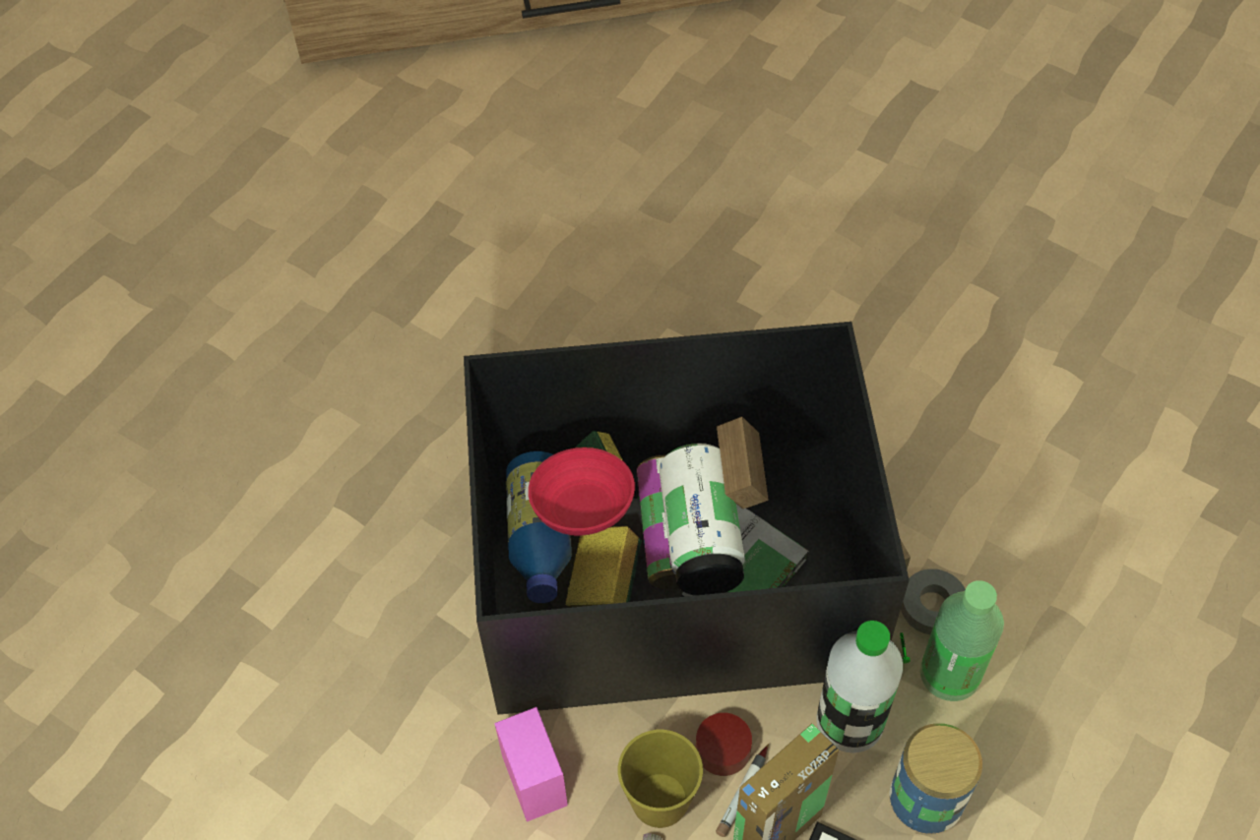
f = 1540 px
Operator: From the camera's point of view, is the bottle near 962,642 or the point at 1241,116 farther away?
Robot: point at 1241,116
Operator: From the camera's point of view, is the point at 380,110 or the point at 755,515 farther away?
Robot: point at 380,110
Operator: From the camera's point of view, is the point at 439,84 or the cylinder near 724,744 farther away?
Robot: point at 439,84
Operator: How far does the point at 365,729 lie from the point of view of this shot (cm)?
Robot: 159
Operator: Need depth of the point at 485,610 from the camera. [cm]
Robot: 148
